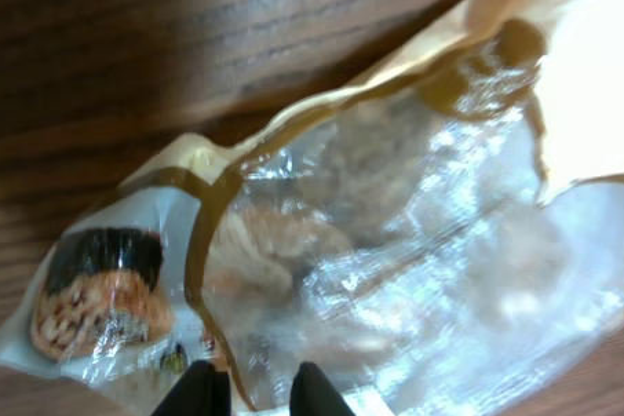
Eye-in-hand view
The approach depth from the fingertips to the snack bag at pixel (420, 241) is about 1.7 inches.
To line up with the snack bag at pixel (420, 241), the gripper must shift right.
